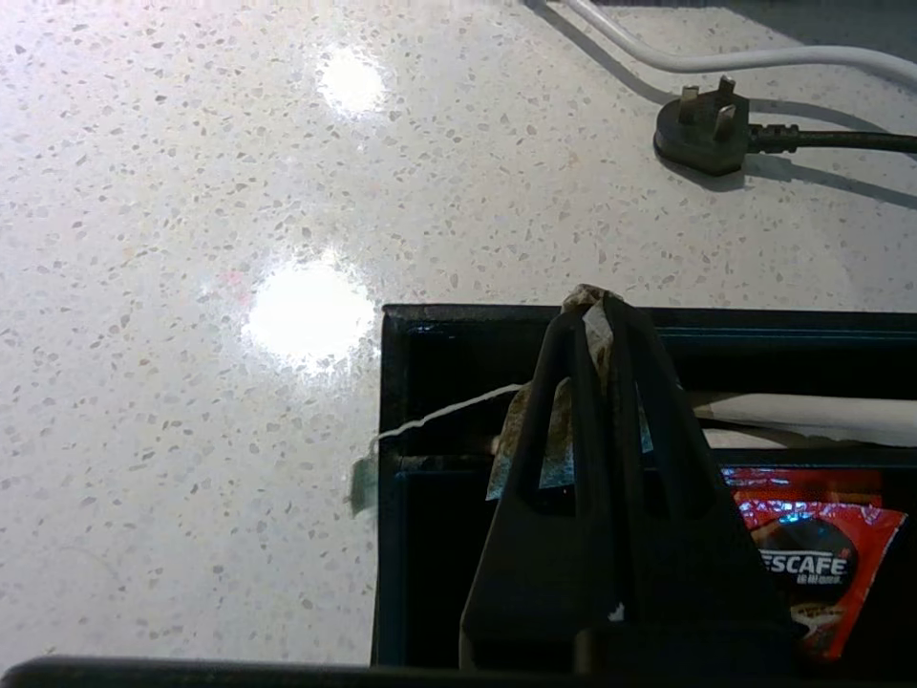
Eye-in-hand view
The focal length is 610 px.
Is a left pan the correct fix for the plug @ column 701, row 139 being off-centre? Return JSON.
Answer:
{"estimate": "no"}
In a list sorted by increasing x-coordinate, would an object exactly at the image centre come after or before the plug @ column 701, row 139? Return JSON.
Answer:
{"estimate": "before"}
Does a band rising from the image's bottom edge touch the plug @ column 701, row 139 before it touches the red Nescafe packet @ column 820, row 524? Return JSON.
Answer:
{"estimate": "no"}
